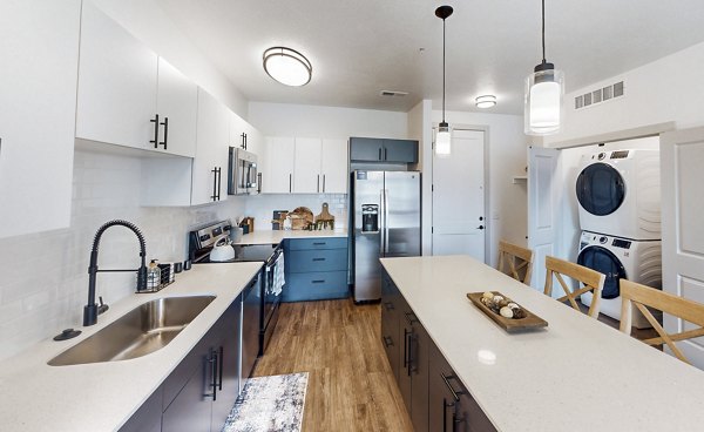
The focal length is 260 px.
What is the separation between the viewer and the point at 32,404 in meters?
0.74

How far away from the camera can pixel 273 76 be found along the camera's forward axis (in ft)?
7.63

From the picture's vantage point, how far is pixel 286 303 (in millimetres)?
3365

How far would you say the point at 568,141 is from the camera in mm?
3227

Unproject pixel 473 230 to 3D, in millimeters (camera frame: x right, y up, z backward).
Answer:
(1862, -225, -3939)

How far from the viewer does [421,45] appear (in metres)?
2.22

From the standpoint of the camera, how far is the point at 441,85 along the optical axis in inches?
118

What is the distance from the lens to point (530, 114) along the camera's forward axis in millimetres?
1188

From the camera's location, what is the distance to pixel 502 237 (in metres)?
4.02

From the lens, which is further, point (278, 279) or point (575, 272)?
point (278, 279)

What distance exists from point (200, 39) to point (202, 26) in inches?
8.4

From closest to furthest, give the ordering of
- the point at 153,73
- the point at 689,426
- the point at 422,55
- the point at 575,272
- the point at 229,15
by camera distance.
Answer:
the point at 689,426 → the point at 153,73 → the point at 575,272 → the point at 229,15 → the point at 422,55

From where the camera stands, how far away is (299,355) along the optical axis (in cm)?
232

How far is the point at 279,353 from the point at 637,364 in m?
2.31

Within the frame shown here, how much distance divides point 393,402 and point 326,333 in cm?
103

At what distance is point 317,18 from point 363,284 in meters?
2.81

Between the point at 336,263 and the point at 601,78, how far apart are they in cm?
368

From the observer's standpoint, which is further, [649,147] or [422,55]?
[649,147]

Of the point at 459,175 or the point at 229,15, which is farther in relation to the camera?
the point at 459,175

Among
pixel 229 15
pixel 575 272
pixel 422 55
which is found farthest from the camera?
pixel 422 55

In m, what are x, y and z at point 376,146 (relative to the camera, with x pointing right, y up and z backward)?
(0.34, 0.98, -3.60)

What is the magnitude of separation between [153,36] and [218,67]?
40.1 inches

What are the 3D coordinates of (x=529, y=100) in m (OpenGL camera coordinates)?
(0.82, 0.54, -1.19)
